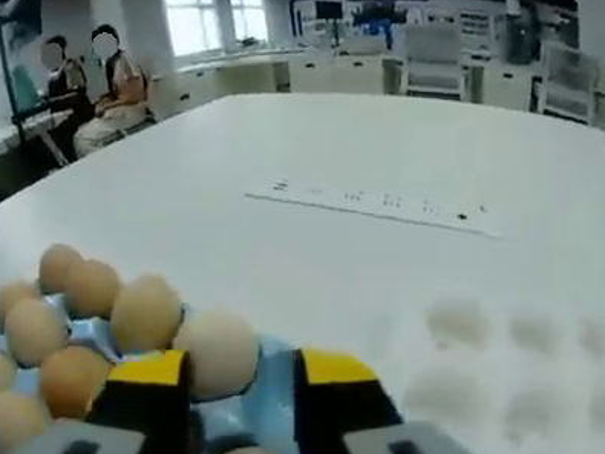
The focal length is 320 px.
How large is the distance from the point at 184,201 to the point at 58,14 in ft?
16.079

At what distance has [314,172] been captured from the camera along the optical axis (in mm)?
392

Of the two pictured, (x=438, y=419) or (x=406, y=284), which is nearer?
(x=438, y=419)

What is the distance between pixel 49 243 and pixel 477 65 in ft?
8.399

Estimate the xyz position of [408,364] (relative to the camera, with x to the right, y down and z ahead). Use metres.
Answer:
(0.062, 0.077, 0.164)

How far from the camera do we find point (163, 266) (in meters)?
0.250

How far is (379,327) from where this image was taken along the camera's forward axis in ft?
0.623

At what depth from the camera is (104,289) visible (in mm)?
160

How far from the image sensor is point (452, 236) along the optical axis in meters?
0.261

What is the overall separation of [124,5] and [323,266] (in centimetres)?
423.4

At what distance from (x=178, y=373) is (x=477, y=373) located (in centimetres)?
15.8

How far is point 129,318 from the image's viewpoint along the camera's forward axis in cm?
13.9

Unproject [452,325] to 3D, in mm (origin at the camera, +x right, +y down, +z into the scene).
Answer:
(98, 63, 183)

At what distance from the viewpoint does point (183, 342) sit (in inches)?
4.96

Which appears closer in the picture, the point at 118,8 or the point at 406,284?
the point at 406,284

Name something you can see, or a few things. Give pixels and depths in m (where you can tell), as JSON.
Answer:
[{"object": "thin paper strip", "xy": [377, 203], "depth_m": 0.318}, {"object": "white tray", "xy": [561, 421]}, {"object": "blue egg tray", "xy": [270, 398], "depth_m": 0.132}]

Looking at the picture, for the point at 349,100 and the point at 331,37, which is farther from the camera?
the point at 331,37

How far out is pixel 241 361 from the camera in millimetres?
127
